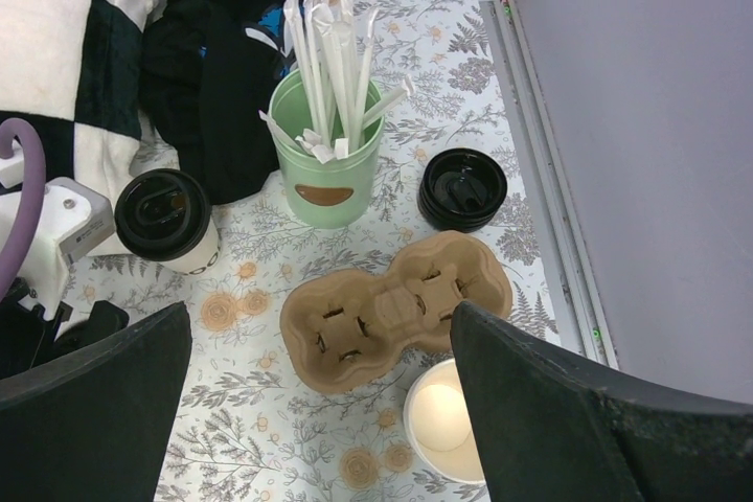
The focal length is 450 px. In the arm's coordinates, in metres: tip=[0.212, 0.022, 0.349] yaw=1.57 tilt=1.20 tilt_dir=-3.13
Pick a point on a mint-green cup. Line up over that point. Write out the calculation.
Mint-green cup: pixel (328, 187)
Going straight down, the gripper lands at: (331, 373)
Gap right in the picture ≈ -0.001 m
Gap up in the picture ≈ 0.170 m
Picture right, in the arm's axes = (cos(yaw), sin(yaw)) = (cos(1.57), sin(1.57)) = (0.001, 1.000)
Picture up, in the arm's axes = (-sin(yaw), cos(yaw)) = (-1.000, 0.001)
Move = gap right × picture right + gap up × picture up = -0.001 × (0.001, 1.000) + 0.170 × (-1.000, 0.001) = (-0.170, -0.001) m
Goal = tip + move = (0.212, 0.022) + (-0.170, -0.001) = (0.042, 0.021) m
Distance to move = √((-0.170)² + (-0.001)²) = 0.170 m
Already lined up (within 0.02 m)? 0.170 ≥ 0.02, so no
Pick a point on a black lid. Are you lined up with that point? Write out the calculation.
Black lid: pixel (162, 209)
Going straight down, the gripper lands at: (331, 373)
Gap right in the picture ≈ -0.154 m
Gap up in the picture ≈ 0.142 m
Picture right, in the arm's axes = (cos(yaw), sin(yaw)) = (cos(1.57), sin(1.57)) = (0.001, 1.000)
Picture up, in the arm's axes = (-sin(yaw), cos(yaw)) = (-1.000, 0.001)
Move = gap right × picture right + gap up × picture up = -0.154 × (0.001, 1.000) + 0.142 × (-1.000, 0.001) = (-0.142, -0.154) m
Goal = tip + move = (0.212, 0.022) + (-0.142, -0.154) = (0.070, -0.132) m
Distance to move = √((-0.142)² + (-0.154)²) = 0.209 m
Lined up (within 0.02 m)? 0.209 ≥ 0.02, so no
